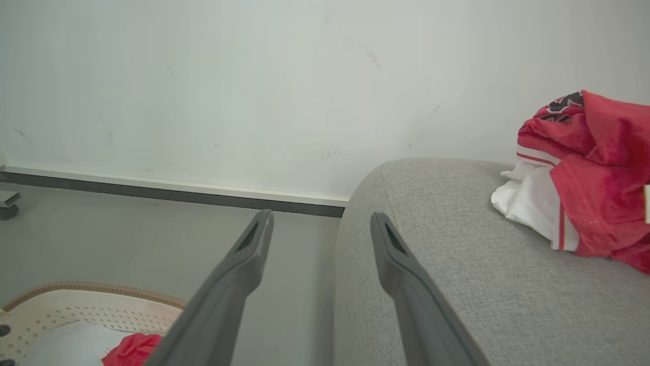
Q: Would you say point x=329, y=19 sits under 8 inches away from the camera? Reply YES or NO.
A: NO
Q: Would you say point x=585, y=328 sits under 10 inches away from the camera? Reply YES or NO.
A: YES
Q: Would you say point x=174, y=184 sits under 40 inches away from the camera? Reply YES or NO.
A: YES
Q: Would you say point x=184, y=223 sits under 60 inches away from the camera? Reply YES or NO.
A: YES
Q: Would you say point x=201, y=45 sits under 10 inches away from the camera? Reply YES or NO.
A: NO
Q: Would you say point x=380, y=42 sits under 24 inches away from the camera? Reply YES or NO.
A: YES
